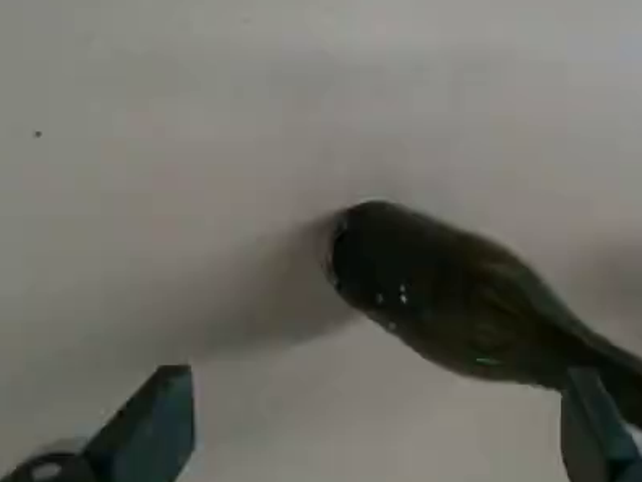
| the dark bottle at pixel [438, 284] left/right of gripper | right |
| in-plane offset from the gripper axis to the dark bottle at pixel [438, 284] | 0.7 inches right, 1.7 inches down |
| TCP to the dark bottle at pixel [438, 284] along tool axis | 8.5 inches |
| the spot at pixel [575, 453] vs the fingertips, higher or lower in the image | lower |
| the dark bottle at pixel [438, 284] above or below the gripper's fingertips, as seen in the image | above |
